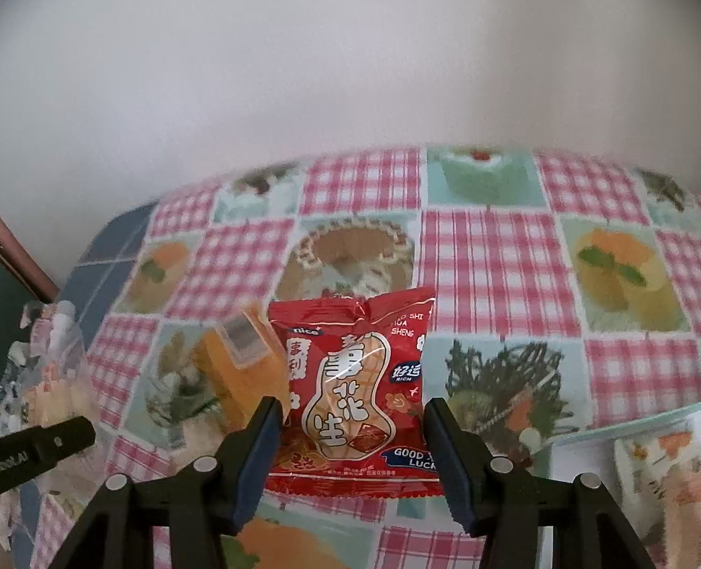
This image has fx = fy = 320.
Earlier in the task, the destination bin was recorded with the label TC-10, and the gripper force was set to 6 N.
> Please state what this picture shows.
The picture shows a red snack packet with a peanut design positioned between the two black fingers of a gripper, above a patterned tablecloth.
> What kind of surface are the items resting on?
A table covered with a checked, food-print tablecloth
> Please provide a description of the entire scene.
A black two-fingered gripper is positioned around a red snack packet bearing Chinese characters and the words "GOOD LUCK". Behind it, an orange item lies on a tablecloth, a clear plastic bag is at the left, and a light-coloured container holding wrapped items is at the lower right. A plain, pale wall forms the background.
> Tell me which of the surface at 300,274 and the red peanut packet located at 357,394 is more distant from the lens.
The surface at 300,274
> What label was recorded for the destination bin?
TC-10
